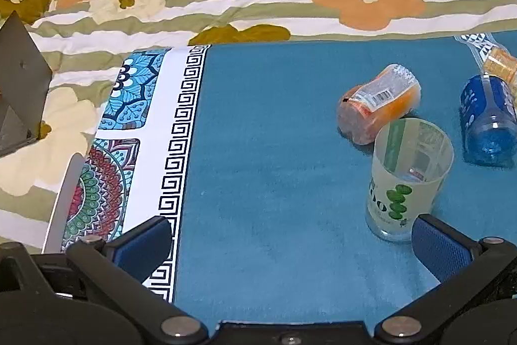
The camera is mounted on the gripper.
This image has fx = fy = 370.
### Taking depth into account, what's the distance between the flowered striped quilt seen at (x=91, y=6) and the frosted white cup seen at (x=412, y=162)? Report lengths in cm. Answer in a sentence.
The distance from the flowered striped quilt seen at (x=91, y=6) to the frosted white cup seen at (x=412, y=162) is 107.6 cm.

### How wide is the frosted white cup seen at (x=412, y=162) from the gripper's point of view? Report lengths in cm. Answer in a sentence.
The real-world width of the frosted white cup seen at (x=412, y=162) is close to 5.5 cm.

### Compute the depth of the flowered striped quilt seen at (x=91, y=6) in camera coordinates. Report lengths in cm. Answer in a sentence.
In this image, the depth of the flowered striped quilt seen at (x=91, y=6) is roughly 99.0 cm.

